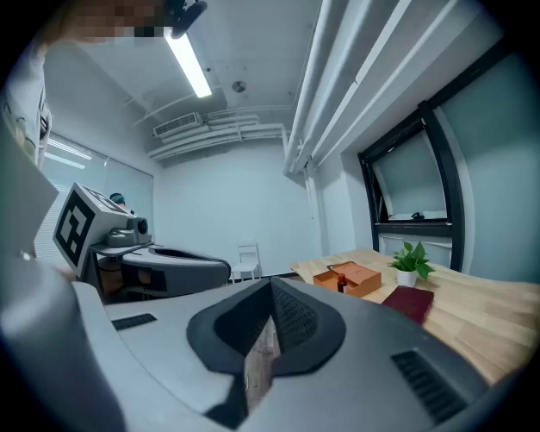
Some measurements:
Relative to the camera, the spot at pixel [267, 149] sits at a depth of 8 ft.
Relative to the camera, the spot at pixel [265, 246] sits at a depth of 8 ft.
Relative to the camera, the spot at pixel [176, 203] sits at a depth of 8 ft.
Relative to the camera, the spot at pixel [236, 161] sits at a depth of 8 ft.
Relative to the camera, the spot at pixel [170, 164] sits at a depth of 8 ft.
